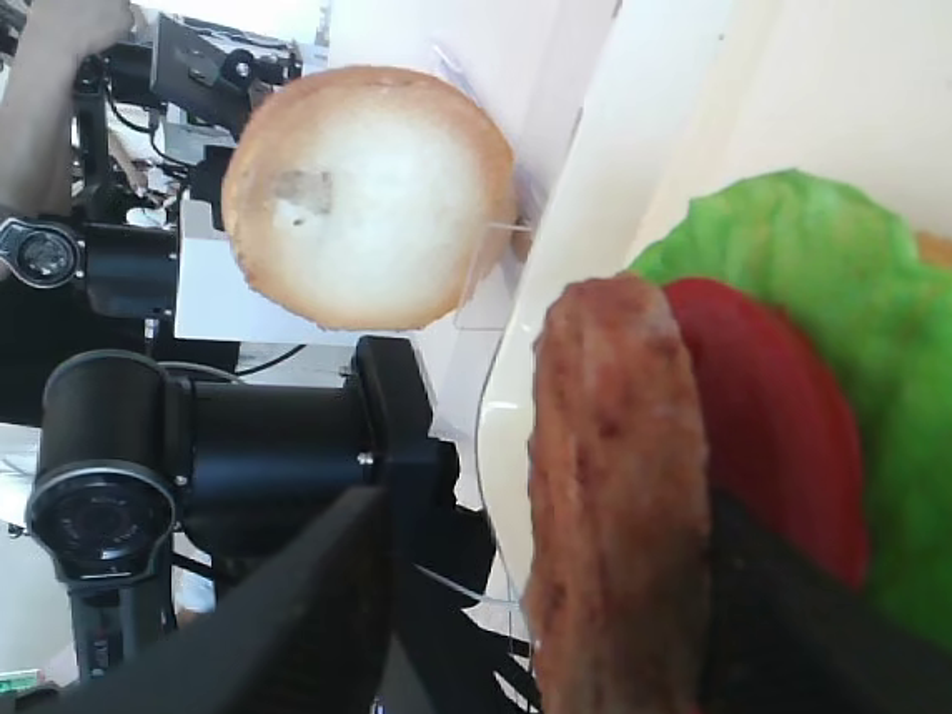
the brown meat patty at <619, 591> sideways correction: right 1.2 centimetres
